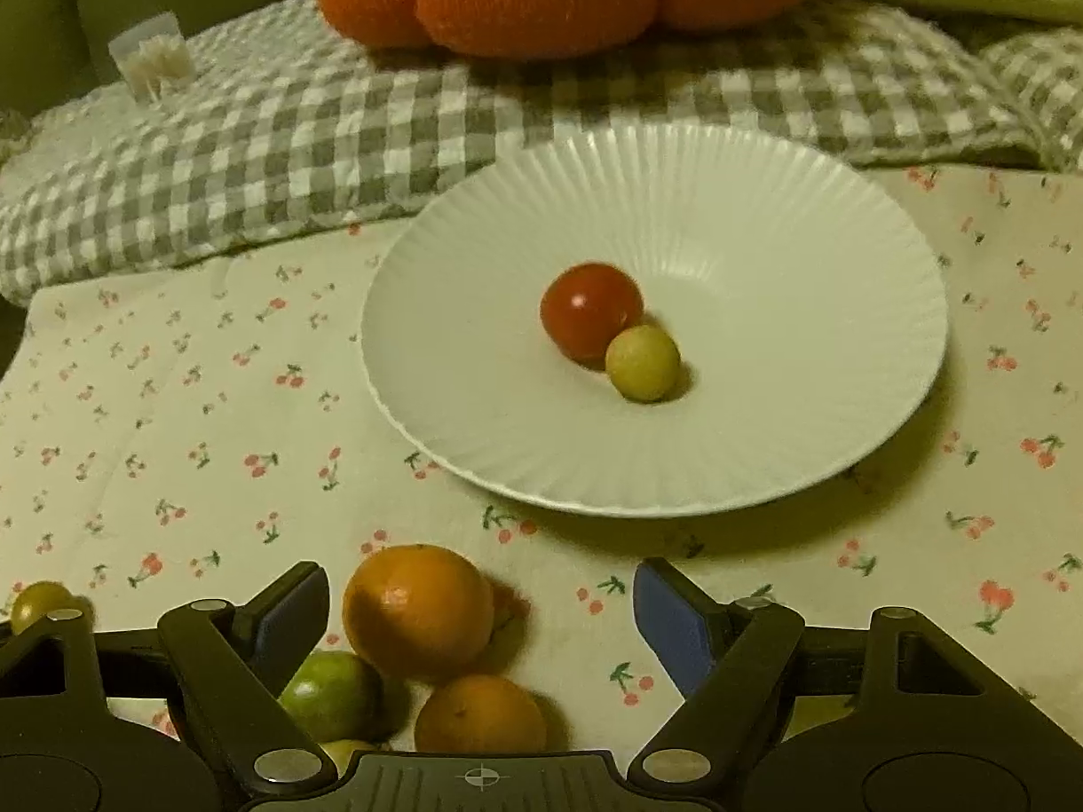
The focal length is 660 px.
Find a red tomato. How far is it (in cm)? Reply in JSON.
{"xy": [590, 310], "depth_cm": 22.8}
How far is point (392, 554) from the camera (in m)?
0.177
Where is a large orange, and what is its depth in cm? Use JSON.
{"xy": [417, 626], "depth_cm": 16.4}
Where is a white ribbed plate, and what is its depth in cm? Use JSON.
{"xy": [660, 172], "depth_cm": 27.9}
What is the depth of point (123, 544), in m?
0.252
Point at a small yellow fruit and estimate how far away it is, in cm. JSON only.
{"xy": [642, 363], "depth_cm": 21.4}
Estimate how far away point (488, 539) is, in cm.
20.8
